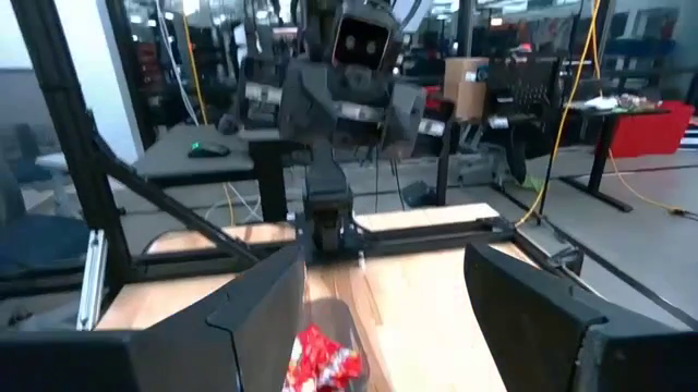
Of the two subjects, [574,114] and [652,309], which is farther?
[574,114]

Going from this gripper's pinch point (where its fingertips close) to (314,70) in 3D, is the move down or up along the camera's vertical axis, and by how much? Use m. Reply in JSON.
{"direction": "up", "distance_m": 0.113}

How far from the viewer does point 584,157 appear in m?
3.906

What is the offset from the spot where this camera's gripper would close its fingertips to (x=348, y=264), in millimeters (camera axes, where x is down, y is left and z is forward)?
(108, 24, 545)

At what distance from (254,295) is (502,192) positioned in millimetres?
3344

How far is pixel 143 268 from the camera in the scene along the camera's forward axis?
0.621 meters

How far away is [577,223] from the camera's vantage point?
2.595 m

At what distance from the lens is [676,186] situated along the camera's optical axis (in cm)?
315.9

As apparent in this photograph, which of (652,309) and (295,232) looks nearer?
(295,232)

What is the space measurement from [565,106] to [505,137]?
76.4cm

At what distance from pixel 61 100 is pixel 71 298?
0.338m

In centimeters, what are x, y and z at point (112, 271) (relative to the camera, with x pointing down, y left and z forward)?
(12.7, 40.7, 58.6)

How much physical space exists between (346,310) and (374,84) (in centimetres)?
27.5

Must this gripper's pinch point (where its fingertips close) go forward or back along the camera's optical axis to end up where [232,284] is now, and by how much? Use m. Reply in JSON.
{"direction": "back", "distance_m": 0.033}

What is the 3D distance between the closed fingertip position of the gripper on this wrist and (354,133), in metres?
0.211

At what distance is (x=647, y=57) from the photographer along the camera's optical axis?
158.70 inches

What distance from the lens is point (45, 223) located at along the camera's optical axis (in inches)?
57.81

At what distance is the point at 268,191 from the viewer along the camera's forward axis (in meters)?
1.057

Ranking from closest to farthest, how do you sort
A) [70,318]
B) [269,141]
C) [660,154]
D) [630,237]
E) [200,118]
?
[70,318], [269,141], [630,237], [200,118], [660,154]

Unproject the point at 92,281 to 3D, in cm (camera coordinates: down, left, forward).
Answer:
(13.2, 40.5, 53.5)

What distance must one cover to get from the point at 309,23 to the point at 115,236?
482mm

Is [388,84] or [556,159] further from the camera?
[556,159]

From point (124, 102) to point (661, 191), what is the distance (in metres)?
4.829

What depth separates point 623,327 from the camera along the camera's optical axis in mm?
57

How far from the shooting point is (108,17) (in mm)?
2944

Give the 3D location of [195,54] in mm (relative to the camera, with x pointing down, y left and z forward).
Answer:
(-1279, 1453, 3180)

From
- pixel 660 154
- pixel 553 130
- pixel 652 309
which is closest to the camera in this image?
pixel 652 309
